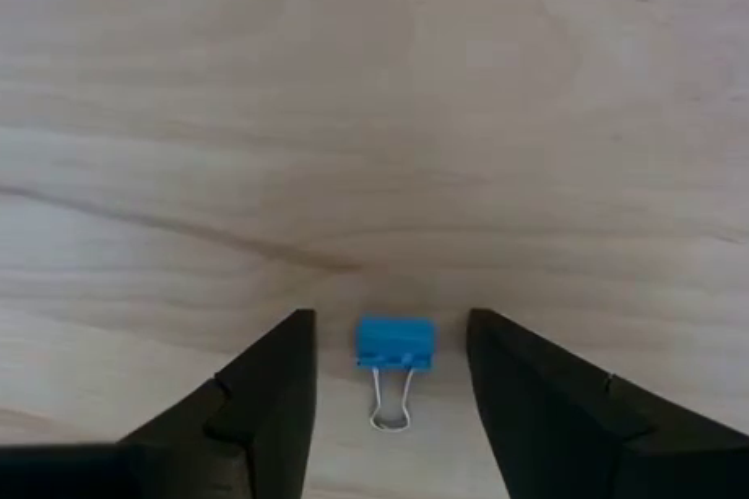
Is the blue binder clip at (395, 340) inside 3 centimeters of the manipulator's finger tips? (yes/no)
Yes

